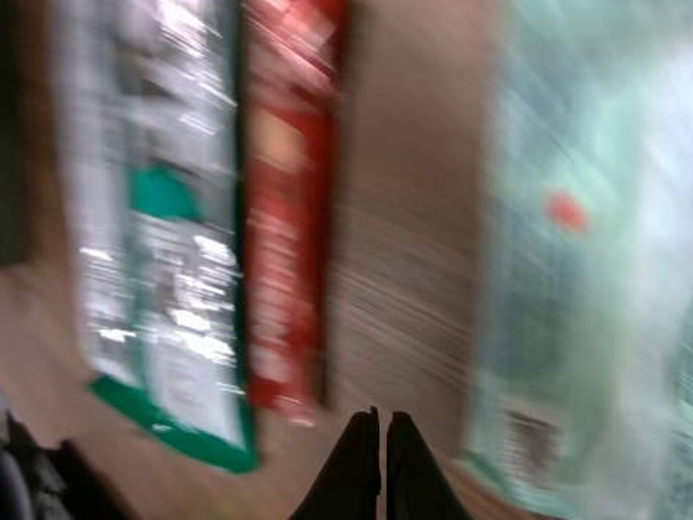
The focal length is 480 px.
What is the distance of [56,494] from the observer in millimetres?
371

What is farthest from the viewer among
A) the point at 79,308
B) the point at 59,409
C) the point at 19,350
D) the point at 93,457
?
the point at 19,350

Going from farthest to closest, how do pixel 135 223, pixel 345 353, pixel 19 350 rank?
pixel 19 350 > pixel 135 223 > pixel 345 353

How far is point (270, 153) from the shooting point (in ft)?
0.522

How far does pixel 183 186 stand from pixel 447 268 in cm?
11.4

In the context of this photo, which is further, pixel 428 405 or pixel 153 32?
pixel 153 32

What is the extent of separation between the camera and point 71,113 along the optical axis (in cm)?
24.9

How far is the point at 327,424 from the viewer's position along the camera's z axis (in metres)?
0.186

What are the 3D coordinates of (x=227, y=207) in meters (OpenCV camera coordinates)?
(-0.045, -0.020, 0.186)

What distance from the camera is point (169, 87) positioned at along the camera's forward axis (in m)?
0.186

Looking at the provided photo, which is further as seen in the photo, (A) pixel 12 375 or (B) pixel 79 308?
(A) pixel 12 375

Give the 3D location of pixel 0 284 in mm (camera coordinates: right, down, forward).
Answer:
(-308, 22, 446)

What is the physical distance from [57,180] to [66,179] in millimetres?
14

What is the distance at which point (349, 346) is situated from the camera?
170 millimetres

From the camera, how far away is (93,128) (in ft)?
0.775

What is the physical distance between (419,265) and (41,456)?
40.7cm

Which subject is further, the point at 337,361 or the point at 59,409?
the point at 59,409

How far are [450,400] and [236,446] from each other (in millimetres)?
120

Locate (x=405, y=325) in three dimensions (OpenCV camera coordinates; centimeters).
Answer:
(1.9, 2.1, 15.1)

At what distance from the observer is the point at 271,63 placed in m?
0.153

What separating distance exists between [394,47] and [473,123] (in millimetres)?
34

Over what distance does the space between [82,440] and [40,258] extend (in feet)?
0.475

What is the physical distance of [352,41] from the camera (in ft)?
0.472
